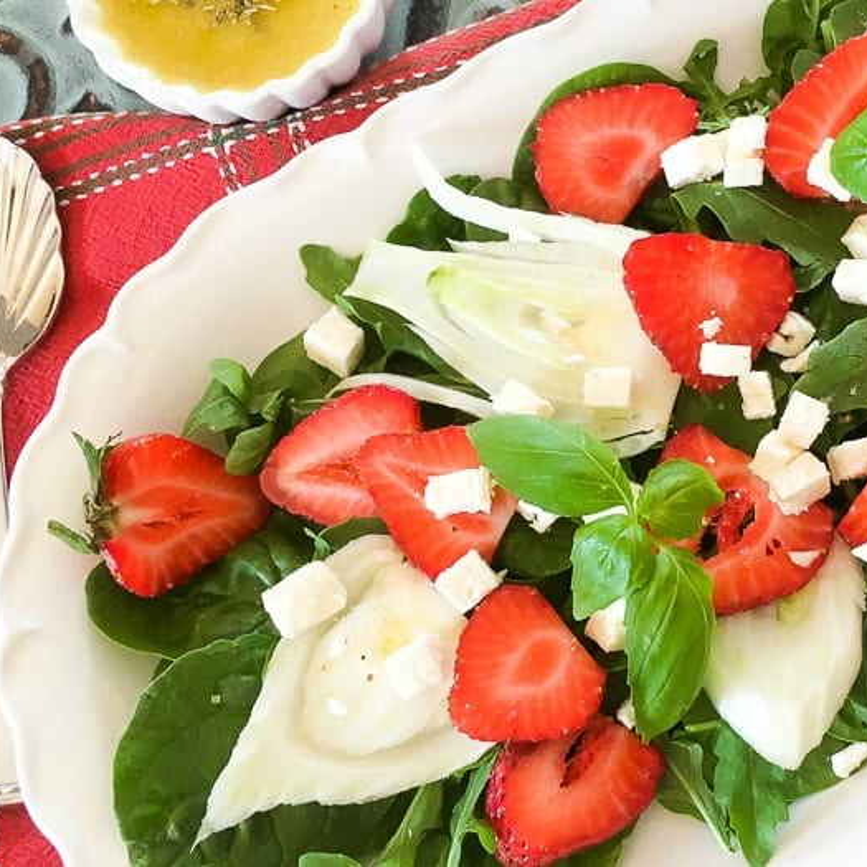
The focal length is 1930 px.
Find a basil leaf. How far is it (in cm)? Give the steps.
Location: (668, 639)
Edges: (653, 737), (679, 549)
Size in pixels = √((679 − 653)² + (737 − 549)²) = 190 px
True size ≈ 3.8 cm
Distance = focal length × true size / size in pixels = 1930 × 3.8 / 190 = 38.6 cm
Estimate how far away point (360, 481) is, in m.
0.421
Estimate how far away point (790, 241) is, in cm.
42.8
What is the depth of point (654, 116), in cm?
43.7
